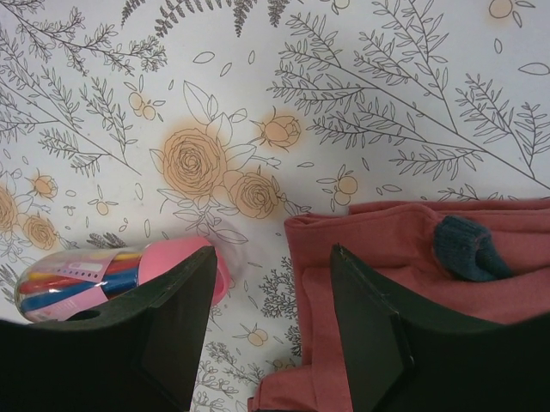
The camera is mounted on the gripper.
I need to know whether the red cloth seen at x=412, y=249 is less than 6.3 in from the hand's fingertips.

Yes.

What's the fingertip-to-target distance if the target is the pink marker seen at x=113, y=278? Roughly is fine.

10 cm.

